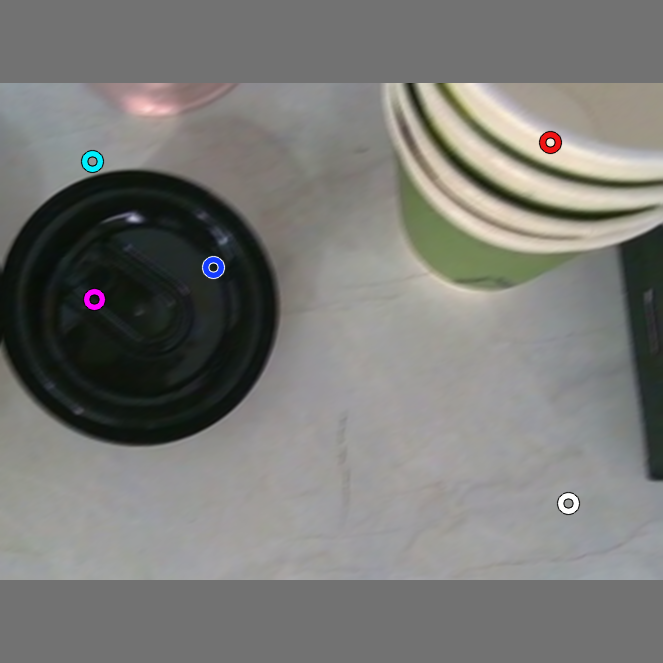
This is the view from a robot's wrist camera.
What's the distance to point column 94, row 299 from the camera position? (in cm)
24 cm

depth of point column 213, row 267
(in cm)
25 cm

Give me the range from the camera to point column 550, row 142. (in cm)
13 cm

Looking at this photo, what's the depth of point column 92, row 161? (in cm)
30 cm

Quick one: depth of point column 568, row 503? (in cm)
27 cm

